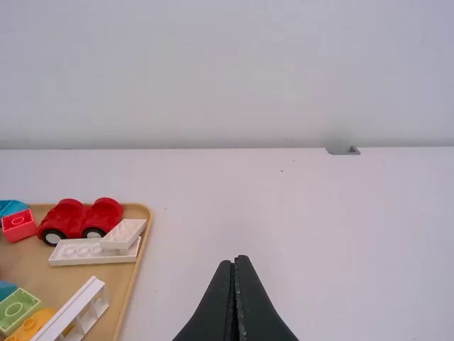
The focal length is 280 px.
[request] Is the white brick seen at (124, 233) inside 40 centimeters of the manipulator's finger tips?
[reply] yes
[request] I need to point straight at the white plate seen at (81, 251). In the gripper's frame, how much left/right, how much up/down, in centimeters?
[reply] Move the gripper 17.4 centimeters to the left and 14.7 centimeters down.
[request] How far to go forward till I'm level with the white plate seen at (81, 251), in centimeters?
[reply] It's 17.3 centimeters.
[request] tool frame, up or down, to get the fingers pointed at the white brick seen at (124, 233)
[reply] For pointing at the white brick seen at (124, 233), the required vertical shift in the end effector's frame is down.
